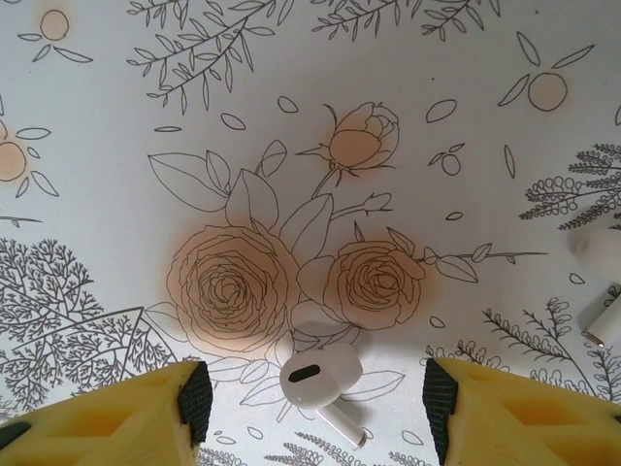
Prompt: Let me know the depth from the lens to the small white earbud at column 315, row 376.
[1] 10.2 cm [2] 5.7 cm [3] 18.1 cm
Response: [1]

